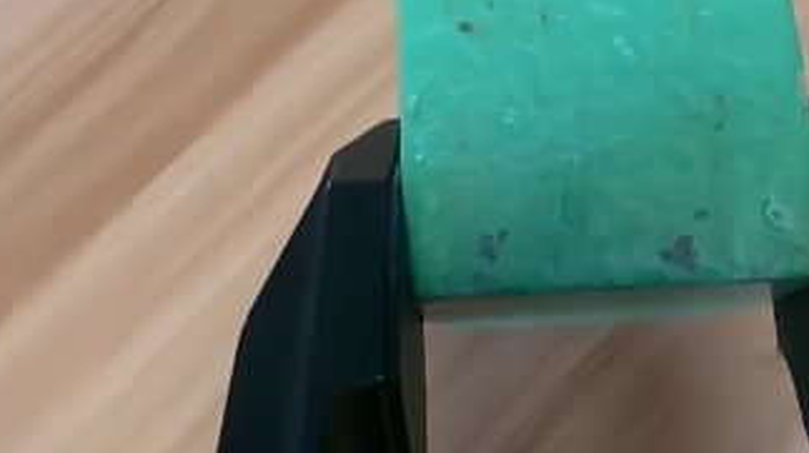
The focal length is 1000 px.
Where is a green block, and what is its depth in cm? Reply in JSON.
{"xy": [612, 163], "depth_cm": 10.4}
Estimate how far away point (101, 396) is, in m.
0.209
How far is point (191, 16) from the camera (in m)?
0.256
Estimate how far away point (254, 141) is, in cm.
23.5
